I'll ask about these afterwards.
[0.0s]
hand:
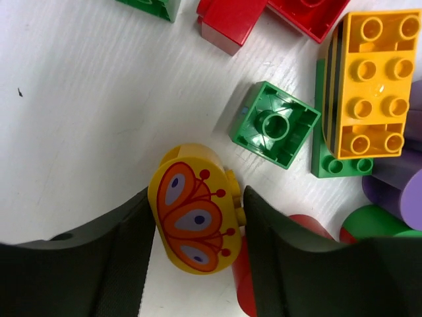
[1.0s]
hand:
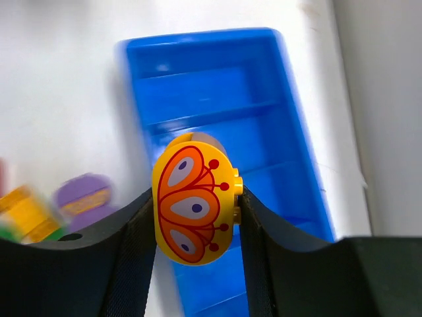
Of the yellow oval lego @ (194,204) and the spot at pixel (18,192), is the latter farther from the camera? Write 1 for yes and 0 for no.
1
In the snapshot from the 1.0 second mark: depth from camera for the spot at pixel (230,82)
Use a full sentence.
The image puts the spot at pixel (230,82) at a depth of 0.392 m.
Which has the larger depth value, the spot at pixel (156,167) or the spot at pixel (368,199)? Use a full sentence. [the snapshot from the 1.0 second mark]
In terms of distance to the camera, between the spot at pixel (156,167) and the spot at pixel (368,199) the larger belongs to the spot at pixel (368,199).
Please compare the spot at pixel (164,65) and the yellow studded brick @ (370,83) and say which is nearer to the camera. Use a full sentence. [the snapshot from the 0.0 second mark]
Depth-wise, of the spot at pixel (164,65) and the yellow studded brick @ (370,83), the nearer is the yellow studded brick @ (370,83).
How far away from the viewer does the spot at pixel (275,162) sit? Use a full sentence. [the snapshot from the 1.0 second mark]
The distance from the camera to the spot at pixel (275,162) is 0.387 m.
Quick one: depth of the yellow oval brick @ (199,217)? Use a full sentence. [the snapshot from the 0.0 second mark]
The z-distance from the camera to the yellow oval brick @ (199,217) is 0.117 m.
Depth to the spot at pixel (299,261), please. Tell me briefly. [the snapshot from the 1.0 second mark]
The depth of the spot at pixel (299,261) is 0.048 m.
